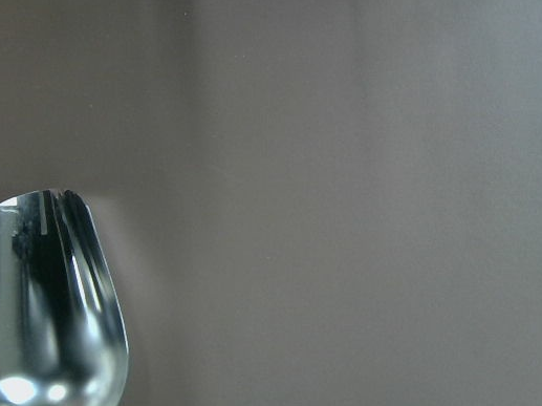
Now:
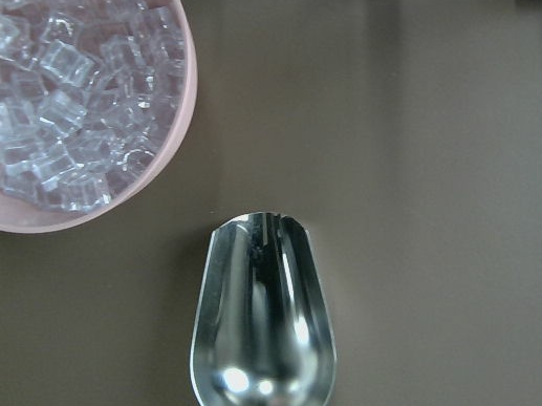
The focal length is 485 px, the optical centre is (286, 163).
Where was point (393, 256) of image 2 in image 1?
[202, 224]
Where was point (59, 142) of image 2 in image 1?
out of view
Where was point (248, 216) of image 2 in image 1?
[21, 198]
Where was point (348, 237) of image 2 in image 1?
[149, 208]
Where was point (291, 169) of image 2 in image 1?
[74, 135]
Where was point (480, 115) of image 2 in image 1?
[285, 56]
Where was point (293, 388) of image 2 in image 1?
[90, 389]
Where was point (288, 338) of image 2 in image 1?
[80, 335]
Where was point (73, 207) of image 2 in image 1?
out of view
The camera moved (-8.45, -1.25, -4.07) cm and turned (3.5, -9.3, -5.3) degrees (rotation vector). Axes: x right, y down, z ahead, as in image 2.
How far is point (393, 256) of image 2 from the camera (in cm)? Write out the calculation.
Match in image 1: (202, 224)
Lens distortion: small
Without the rotation = (202, 224) rotated by (-3.5, 9.3, 5.3) degrees = (274, 249)
Shift in x = 274 − 393 = -119 px
Pixels from centre = 274 − 286 = -12 px
Depth = (focal length × move right − pixels from centre × move ahead) ÷ shift = (485 × (-8.45) − (-12) × (-4.07)) ÷ (-119) = (-4098.25 − 48.84) ÷ (-119) = -4147.09 ÷ (-119) = 34.8 cm
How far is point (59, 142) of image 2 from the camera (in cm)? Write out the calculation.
Match in image 1: out of view, so can't triangulate
Estimated depth ≈ 32.3 cm
